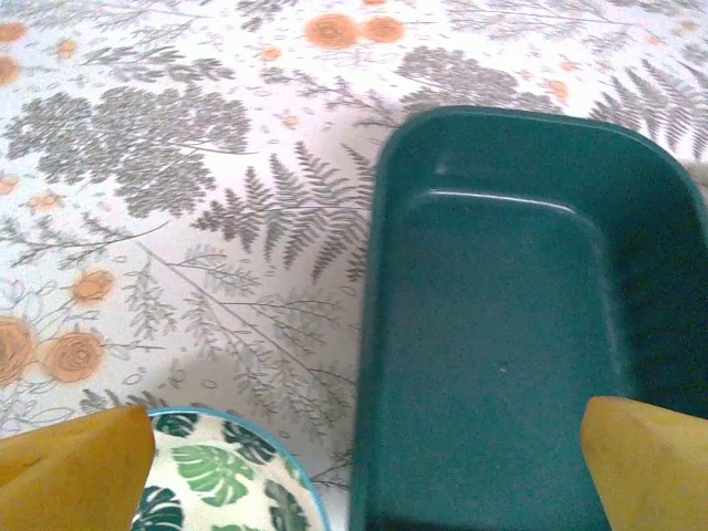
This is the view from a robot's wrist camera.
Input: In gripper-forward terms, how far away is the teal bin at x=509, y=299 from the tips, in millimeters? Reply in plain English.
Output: The approach depth from the fingertips to the teal bin at x=509, y=299 is about 151 millimetres.
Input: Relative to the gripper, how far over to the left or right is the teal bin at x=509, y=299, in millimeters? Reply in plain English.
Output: The left/right gap between the gripper fingers and the teal bin at x=509, y=299 measures 87 millimetres right.
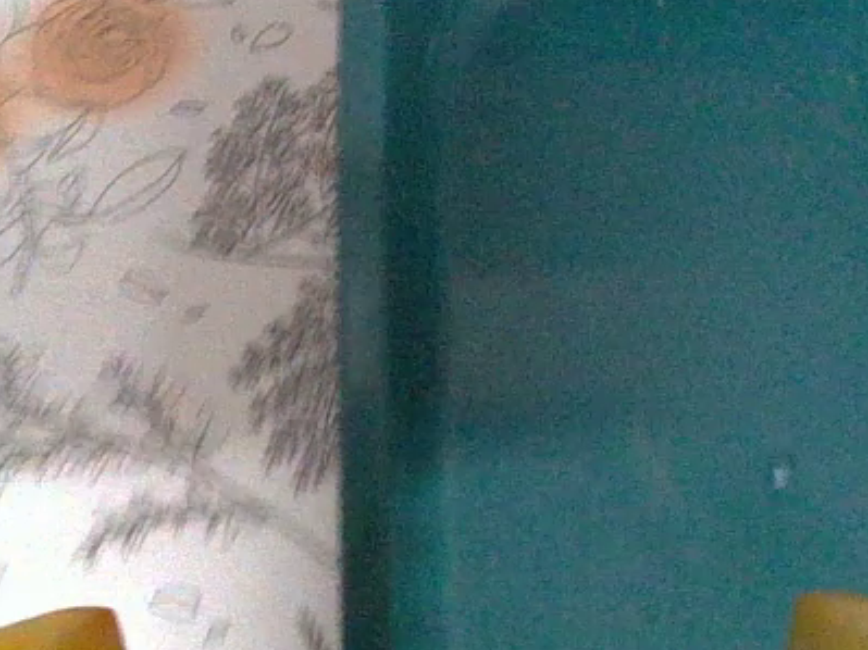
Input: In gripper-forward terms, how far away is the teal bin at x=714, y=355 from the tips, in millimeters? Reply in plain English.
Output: The approach depth from the fingertips to the teal bin at x=714, y=355 is about 78 millimetres.
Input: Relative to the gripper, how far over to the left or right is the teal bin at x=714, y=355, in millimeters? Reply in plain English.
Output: The left/right gap between the gripper fingers and the teal bin at x=714, y=355 measures 52 millimetres right.
